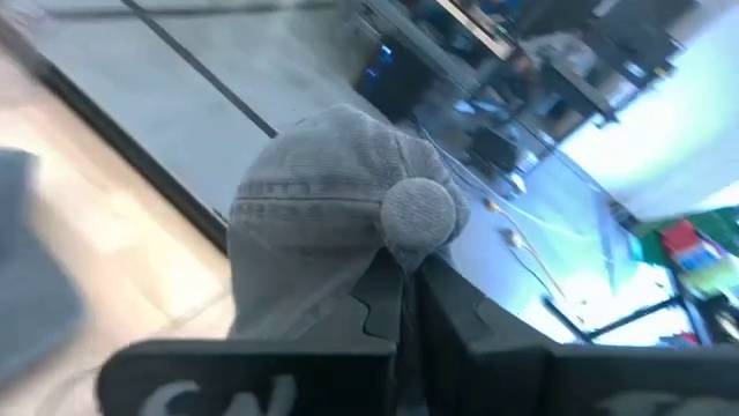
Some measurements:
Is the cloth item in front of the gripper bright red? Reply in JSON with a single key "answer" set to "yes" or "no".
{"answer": "no"}

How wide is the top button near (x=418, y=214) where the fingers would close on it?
21 mm

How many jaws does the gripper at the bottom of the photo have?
Two jaws.

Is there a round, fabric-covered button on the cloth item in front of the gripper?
Yes, there is a round, fabric-covered button on it.

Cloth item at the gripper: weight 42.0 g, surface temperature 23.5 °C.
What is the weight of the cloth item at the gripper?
The cloth item weighs 42.0 g.

